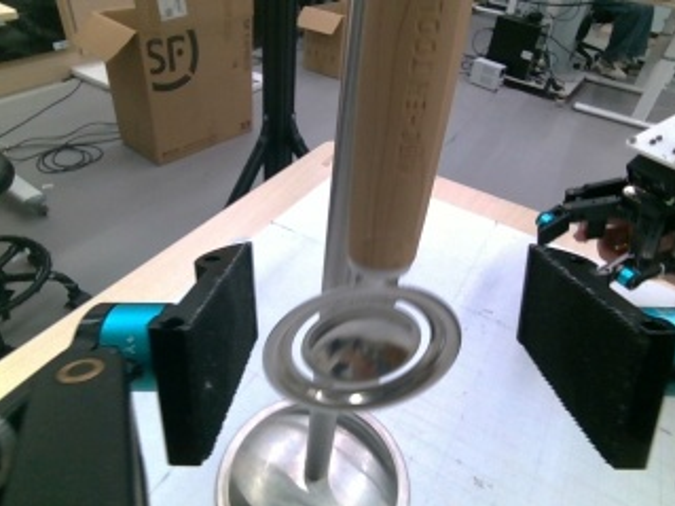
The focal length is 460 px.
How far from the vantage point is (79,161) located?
1.826 metres

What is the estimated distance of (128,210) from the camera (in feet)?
5.327

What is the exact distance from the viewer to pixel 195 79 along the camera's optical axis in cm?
179.8

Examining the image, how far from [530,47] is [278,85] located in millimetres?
2188

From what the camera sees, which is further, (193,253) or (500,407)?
(193,253)

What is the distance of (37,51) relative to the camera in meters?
2.278

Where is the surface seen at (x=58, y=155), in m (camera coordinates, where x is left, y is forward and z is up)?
(1.118, 1.846, 0.389)

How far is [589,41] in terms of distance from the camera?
3455 mm

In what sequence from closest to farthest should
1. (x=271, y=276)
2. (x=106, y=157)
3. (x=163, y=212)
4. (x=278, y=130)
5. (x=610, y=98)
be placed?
(x=271, y=276), (x=278, y=130), (x=163, y=212), (x=106, y=157), (x=610, y=98)

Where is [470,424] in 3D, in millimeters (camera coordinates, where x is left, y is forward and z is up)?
(-119, 407, -153)

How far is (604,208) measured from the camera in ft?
1.401

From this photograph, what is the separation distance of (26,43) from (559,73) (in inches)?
124.93

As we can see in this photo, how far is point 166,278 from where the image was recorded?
516mm

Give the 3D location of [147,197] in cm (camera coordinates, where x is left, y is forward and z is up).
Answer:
(69.9, 169.5, 20.2)

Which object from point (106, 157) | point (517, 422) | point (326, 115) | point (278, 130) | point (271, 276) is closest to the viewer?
point (517, 422)

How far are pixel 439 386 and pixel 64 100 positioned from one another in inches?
96.43

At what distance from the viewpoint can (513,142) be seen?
237.7 centimetres

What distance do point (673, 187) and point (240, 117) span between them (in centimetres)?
193.7

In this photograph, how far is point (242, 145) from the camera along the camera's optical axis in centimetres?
207.4

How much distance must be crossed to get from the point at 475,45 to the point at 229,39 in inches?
91.19

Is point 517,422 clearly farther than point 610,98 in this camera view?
No

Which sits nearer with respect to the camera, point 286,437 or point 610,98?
point 286,437

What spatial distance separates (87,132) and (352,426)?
6.827ft
